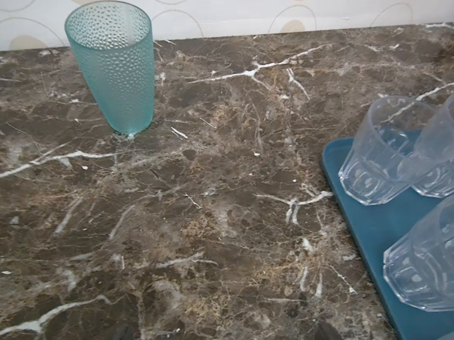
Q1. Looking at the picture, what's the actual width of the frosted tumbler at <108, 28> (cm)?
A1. 7.2 centimeters

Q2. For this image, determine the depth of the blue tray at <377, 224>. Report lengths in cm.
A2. 30.8 centimeters

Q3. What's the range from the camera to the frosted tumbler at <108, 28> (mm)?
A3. 288 millimeters

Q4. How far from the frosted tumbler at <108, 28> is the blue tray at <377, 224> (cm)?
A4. 36.0 centimeters

